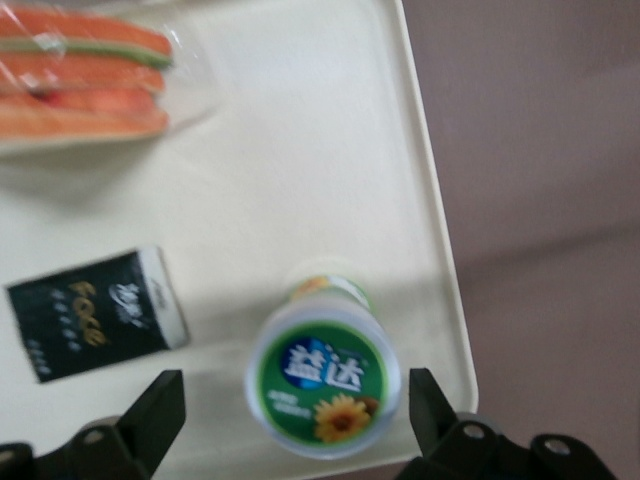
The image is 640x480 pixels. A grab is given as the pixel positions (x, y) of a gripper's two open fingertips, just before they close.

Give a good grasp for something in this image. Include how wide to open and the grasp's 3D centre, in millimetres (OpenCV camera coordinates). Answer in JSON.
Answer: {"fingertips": [[235, 348], [414, 359]], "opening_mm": 75, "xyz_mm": [0, 47, 160]}

